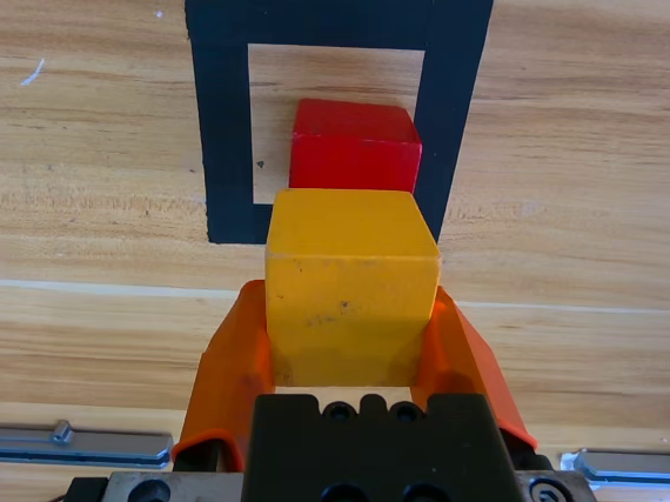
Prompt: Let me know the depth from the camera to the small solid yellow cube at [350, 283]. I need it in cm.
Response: Around 11.0 centimetres.

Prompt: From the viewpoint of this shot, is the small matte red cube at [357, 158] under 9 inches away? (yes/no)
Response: Yes

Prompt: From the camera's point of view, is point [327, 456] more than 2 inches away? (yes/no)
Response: Yes

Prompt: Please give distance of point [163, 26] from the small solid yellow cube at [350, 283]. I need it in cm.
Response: Around 11.6 centimetres, point to point.

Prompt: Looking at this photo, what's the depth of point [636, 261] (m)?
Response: The camera is 0.213 metres from point [636, 261].

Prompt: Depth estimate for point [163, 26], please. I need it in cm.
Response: The camera is 15.9 centimetres from point [163, 26].

